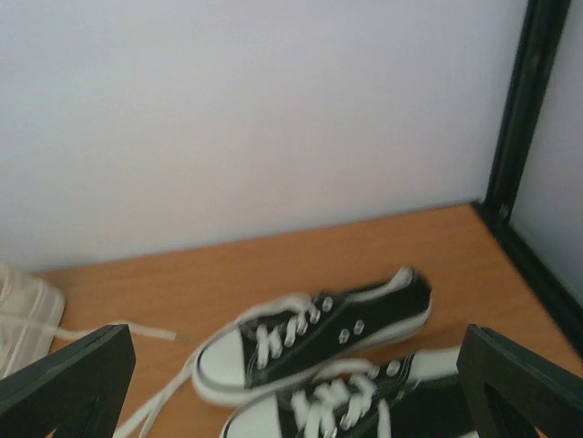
Find the distance between the point at x=292, y=48 and the camera. Report lengths in cm. Format: JSON -> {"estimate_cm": 38.3}
What is the distance between the camera and the point at x=116, y=70 in cm? Format: JSON -> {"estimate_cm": 38.4}
What's the depth of the point at x=239, y=394 in this frame in cm? Format: JSON -> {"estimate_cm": 32.9}
Which sits in front relative to the camera, the point at x=538, y=370 or the point at x=559, y=81? Format: JSON -> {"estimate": "point at x=538, y=370"}
Say the depth of the point at x=253, y=117. Report lengths in cm. Format: JSON -> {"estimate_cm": 43.1}
Find the distance between the point at x=485, y=282 and the camera. Report lengths in cm. Format: JSON -> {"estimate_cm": 41.1}
Distance between the point at x=485, y=282 and the point at x=253, y=117 please
Report lengths in cm. Format: JSON -> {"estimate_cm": 33.5}
